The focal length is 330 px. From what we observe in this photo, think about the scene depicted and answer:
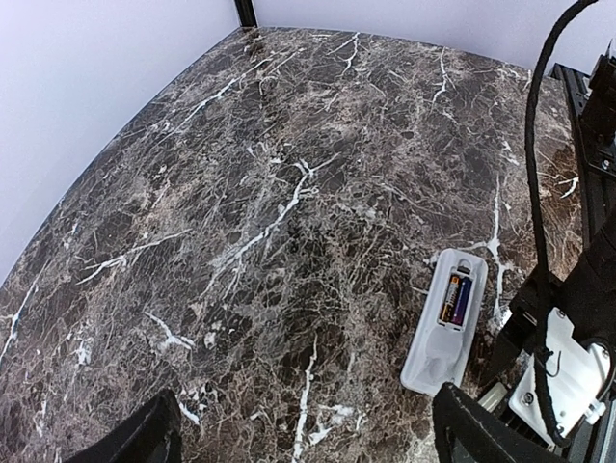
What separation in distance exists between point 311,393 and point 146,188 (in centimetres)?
33.4

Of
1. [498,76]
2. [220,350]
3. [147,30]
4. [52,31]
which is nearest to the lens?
[220,350]

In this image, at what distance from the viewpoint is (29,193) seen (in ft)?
1.308

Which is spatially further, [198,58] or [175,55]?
[198,58]

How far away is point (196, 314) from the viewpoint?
302mm

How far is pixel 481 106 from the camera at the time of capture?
415 mm

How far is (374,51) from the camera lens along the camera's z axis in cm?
52.7

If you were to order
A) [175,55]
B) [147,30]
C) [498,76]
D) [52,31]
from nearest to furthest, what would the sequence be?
[52,31]
[498,76]
[147,30]
[175,55]

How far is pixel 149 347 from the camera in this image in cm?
28.7

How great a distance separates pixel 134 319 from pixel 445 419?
1.043ft

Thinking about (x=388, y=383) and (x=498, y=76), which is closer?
(x=388, y=383)

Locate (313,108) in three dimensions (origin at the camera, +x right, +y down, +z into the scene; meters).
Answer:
(0.009, -0.175, 0.449)

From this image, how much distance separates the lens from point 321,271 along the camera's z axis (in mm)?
311

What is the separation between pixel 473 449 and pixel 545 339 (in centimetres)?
12.3

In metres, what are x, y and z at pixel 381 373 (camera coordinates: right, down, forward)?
(0.061, 0.117, 0.252)

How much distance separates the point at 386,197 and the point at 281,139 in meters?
0.162

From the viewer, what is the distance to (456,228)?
1.036ft

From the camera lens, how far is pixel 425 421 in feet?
0.736

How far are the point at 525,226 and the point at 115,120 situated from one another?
0.655 meters

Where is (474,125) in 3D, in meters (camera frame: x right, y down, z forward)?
(0.226, -0.143, 0.394)

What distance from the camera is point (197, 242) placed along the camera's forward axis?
34.9 cm

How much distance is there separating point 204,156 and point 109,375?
0.297 m

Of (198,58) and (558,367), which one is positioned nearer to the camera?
(558,367)
